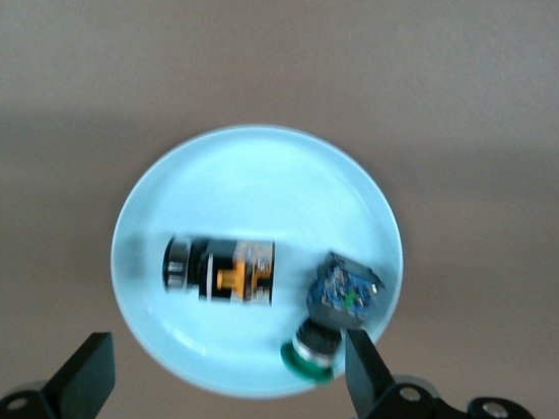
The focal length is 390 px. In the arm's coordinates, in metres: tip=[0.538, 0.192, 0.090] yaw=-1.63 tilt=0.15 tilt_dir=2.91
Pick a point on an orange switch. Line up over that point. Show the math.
Orange switch: at (223, 275)
Spot straight below the gripper: (242, 268)
Error right in the picture ~ -0.011 m
Error up in the picture ~ -0.004 m
Picture right, in the arm's axes = (cos(yaw), sin(yaw)) = (cos(-1.63), sin(-1.63)) = (-0.059, -0.998)
Picture up, in the arm's axes = (-sin(yaw), cos(yaw)) = (0.998, -0.059)
Move = error right * picture right + error up * picture up = -0.011 * (-0.059, -0.998) + (-0.004) * (0.998, -0.059) = (-0.003, 0.011) m
Goal = tip + move = (0.538, 0.192) + (-0.003, 0.011) = (0.535, 0.203) m
Distance to move = sqrt((-0.003)**2 + 0.011**2) = 0.011 m
Already lined up (within 0.02 m)? 0.011 < 0.02, so yes
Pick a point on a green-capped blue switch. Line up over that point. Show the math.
Green-capped blue switch: at (334, 308)
Spot straight below the gripper: (242, 268)
Error right in the picture ~ 0.056 m
Error up in the picture ~ -0.031 m
Picture right, in the arm's axes = (cos(yaw), sin(yaw)) = (cos(-1.63), sin(-1.63)) = (-0.059, -0.998)
Picture up, in the arm's axes = (-sin(yaw), cos(yaw)) = (0.998, -0.059)
Move = error right * picture right + error up * picture up = 0.056 * (-0.059, -0.998) + (-0.031) * (0.998, -0.059) = (-0.034, -0.054) m
Goal = tip + move = (0.538, 0.192) + (-0.034, -0.054) = (0.504, 0.138) m
Distance to move = sqrt((-0.034)**2 + (-0.054)**2) = 0.064 m
Already lined up (within 0.02 m)? 0.064 >= 0.02, so no
